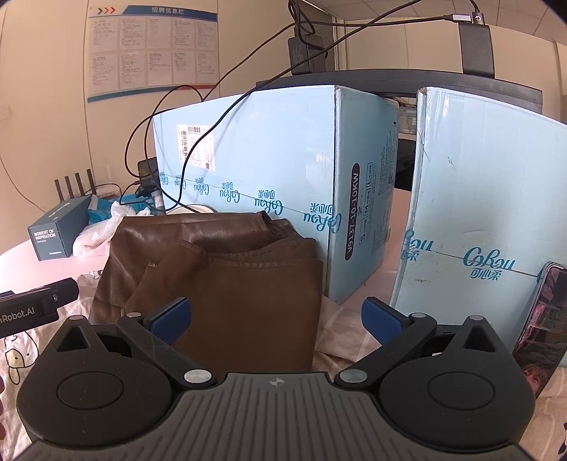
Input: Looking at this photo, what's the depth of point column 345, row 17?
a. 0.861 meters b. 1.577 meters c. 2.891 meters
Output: c.
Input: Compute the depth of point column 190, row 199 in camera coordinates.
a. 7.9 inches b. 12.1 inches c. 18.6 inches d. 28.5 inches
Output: c.
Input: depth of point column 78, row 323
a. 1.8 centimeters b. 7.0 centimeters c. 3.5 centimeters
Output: b.
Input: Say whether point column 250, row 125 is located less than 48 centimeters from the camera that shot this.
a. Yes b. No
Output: a.
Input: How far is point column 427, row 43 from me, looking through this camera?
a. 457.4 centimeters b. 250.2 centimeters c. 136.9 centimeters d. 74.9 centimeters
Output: b.
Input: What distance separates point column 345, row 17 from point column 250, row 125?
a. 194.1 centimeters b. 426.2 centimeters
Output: b.
